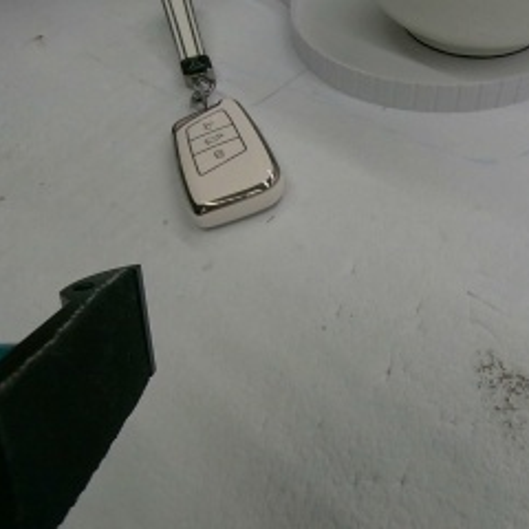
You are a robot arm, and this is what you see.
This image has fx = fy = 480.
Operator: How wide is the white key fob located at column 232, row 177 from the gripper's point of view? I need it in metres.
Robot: roughly 0.036 meters
